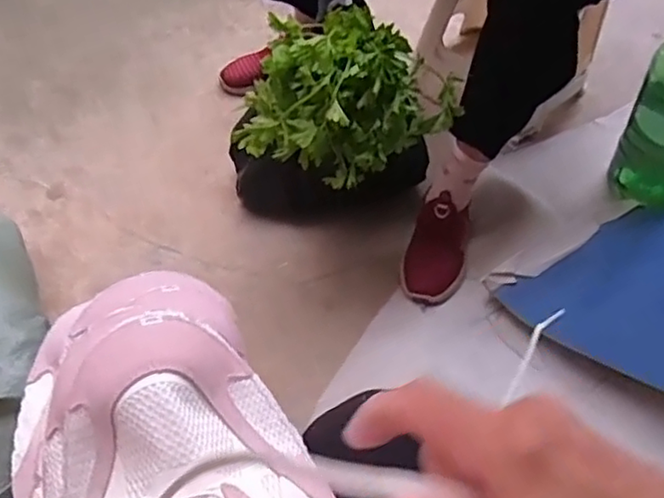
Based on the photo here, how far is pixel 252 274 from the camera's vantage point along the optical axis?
38.74 inches

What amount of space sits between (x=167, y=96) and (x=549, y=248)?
0.745m

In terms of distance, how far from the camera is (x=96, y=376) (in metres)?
0.306

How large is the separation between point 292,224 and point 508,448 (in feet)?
2.725

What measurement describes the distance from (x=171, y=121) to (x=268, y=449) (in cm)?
98.6

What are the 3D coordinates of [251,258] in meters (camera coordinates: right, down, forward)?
(-0.121, 0.015, 0.994)

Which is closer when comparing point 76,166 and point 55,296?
point 55,296

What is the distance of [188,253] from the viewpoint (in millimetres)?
993

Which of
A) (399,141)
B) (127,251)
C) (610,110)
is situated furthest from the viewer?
(610,110)

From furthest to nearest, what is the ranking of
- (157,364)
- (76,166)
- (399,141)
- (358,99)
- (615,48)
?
(615,48) → (76,166) → (399,141) → (358,99) → (157,364)

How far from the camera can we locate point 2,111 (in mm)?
1193

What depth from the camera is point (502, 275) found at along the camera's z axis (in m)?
0.990

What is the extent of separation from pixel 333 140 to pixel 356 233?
0.257 metres

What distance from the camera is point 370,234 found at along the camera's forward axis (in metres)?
1.035

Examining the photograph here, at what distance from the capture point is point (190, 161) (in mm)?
1143

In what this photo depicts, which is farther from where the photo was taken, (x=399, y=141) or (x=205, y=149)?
(x=205, y=149)

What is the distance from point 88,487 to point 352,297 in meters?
0.680

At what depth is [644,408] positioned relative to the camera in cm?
88.2

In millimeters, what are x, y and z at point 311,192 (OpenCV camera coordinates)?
(-33, -91, 1064)

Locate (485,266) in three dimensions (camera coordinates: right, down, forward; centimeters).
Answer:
(23.6, 2.7, 102.6)

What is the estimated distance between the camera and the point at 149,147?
1.161 metres

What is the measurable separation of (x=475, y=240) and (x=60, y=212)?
0.660 m

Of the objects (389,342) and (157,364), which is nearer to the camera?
(157,364)
